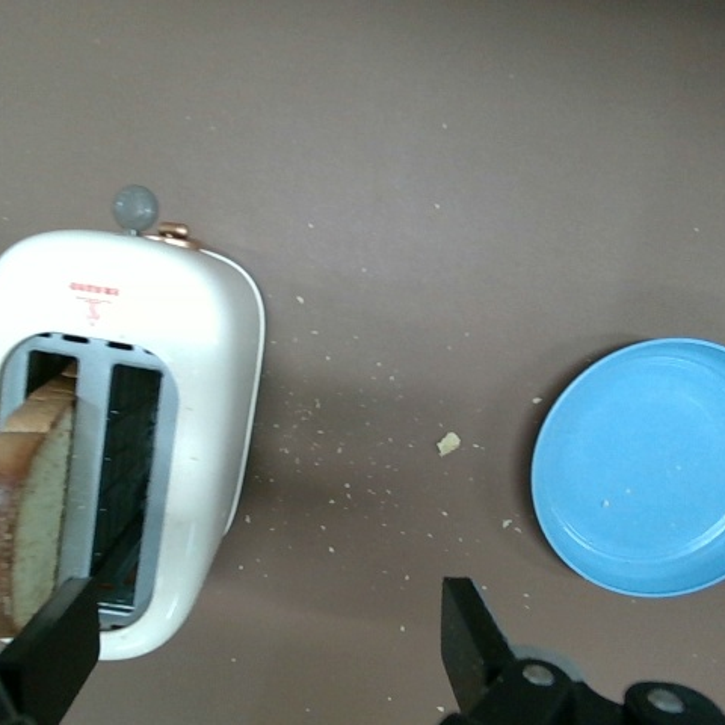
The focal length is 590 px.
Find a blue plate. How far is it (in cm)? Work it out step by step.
Position in the image: (660, 459)
Edges: (659, 340), (659, 595)
Size in the image = 595 - 340 = 255 px
True size ≈ 20.0 cm
Distance from the camera = focal length × true size / size in the image = 590 × 20.0 / 255 = 46.3 cm
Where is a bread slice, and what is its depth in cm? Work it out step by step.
Position in the image: (17, 499)
Edges: (0, 637), (27, 399)
Size in the image = √((27 - 0)² + (637 - 399)²) = 240 px
True size ≈ 10.2 cm
Distance from the camera = focal length × true size / size in the image = 590 × 10.2 / 240 = 25.1 cm
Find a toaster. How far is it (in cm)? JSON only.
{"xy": [150, 313], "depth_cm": 27.8}
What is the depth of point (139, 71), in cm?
41.8
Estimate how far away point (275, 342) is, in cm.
44.4
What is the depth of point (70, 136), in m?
0.424
